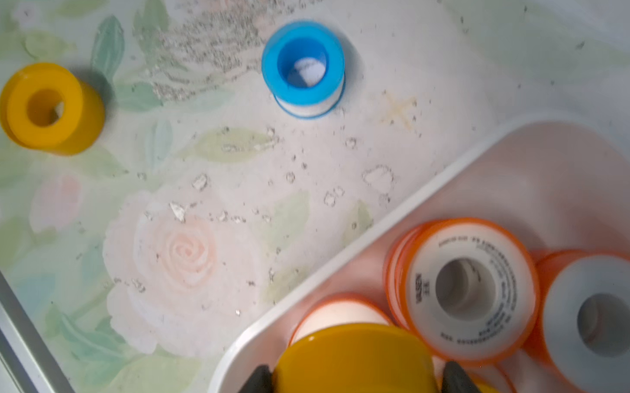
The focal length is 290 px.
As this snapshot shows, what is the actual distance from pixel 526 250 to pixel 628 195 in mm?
62

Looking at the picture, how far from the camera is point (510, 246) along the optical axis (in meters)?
0.139

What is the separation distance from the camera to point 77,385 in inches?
8.56

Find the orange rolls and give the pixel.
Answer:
(470, 290)

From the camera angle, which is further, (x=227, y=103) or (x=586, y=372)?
(x=227, y=103)

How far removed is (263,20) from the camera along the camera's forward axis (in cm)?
23.3

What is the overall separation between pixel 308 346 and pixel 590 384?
6.18 inches

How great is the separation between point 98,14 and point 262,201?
18.5cm

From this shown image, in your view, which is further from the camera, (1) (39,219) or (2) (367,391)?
(1) (39,219)

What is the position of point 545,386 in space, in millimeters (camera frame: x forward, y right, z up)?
(173, 154, -119)

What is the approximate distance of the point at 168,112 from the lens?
0.233 meters

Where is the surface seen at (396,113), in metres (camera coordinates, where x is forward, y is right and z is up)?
(0.212, 0.061, 0.057)

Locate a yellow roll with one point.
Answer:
[353, 353]

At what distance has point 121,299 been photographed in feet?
0.724

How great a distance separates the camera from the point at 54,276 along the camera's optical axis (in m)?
0.229

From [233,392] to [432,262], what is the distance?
121mm

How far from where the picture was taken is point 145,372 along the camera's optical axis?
0.212 metres

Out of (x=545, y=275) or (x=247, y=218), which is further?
(x=247, y=218)

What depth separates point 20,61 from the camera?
0.252 meters

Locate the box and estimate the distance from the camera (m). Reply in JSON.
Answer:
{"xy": [560, 191], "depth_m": 0.168}
